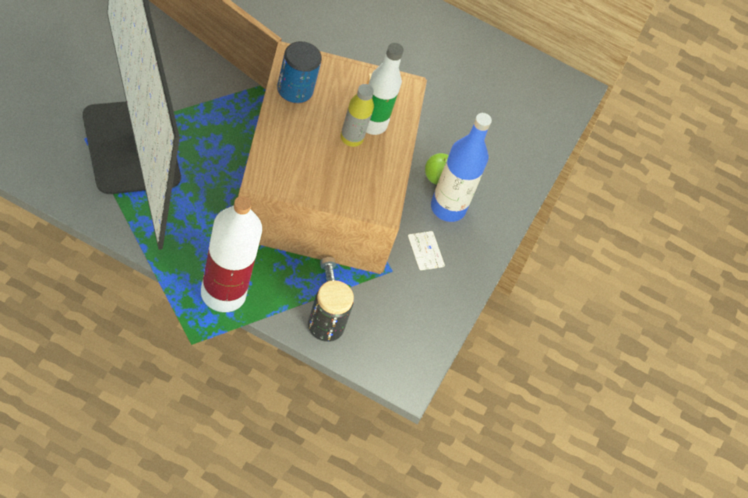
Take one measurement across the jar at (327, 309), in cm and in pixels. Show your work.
True size ~ 7.0 cm
Edge pixels: (313, 305), (348, 317)
Size in pixels = sqrt((348 - 313)**2 + (317 - 305)**2) = 37 px
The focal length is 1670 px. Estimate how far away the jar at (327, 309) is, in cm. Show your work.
Depth = focal length * true size / size in pixels = 1670 * 7.0 / 37 = 315.9 cm
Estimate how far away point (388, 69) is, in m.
3.147
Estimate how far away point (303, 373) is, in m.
4.204
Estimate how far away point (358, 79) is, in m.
3.361
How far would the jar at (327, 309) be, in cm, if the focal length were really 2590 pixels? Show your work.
Depth = focal length * true size / size in pixels = 2590 * 7.0 / 37 = 490.0 cm
